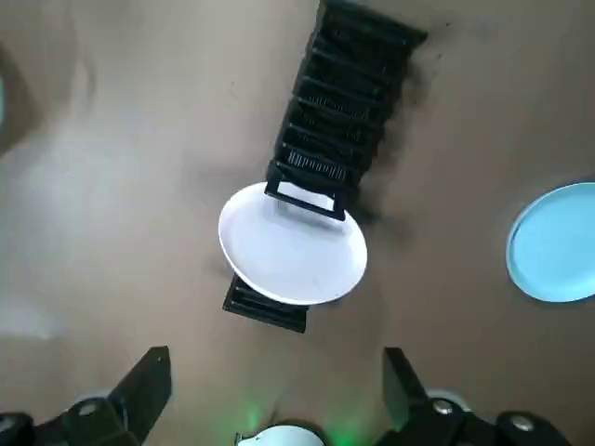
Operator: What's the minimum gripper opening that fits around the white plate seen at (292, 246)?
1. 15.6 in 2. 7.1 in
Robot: 2
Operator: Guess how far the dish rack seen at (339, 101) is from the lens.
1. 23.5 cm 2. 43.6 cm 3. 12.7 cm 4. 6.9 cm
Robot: 2
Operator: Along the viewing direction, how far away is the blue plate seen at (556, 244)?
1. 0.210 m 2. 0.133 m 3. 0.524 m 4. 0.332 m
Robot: 3
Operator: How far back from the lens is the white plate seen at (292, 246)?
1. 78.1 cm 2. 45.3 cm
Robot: 2
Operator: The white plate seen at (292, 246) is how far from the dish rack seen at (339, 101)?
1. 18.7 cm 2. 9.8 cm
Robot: 1
